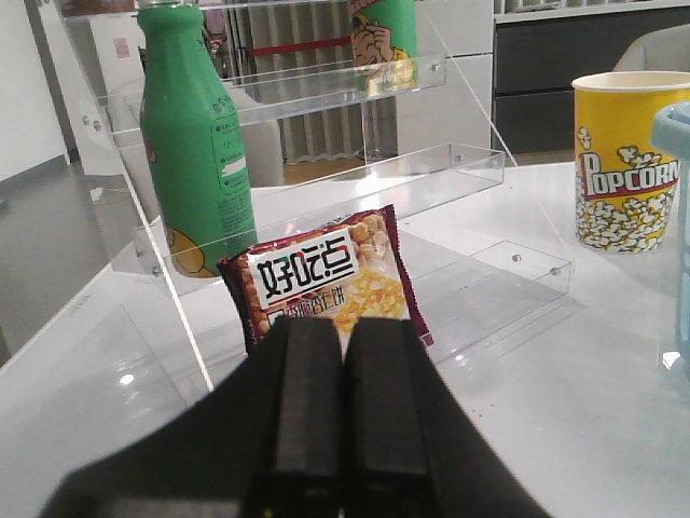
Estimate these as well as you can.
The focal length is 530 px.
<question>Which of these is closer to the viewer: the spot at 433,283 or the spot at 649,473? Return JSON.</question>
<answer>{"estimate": "spot at 649,473"}</answer>
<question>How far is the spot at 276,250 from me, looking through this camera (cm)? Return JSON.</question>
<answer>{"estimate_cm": 35.2}</answer>
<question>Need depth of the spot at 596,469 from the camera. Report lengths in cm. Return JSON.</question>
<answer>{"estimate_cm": 31.9}</answer>
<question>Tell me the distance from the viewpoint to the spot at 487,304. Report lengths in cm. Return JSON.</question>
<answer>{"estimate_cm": 50.4}</answer>
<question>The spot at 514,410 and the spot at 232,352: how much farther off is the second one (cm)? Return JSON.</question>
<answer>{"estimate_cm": 9.7}</answer>
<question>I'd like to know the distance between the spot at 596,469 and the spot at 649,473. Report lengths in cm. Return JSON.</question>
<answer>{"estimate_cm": 2.9}</answer>
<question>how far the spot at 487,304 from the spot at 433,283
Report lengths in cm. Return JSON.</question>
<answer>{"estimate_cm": 6.7}</answer>
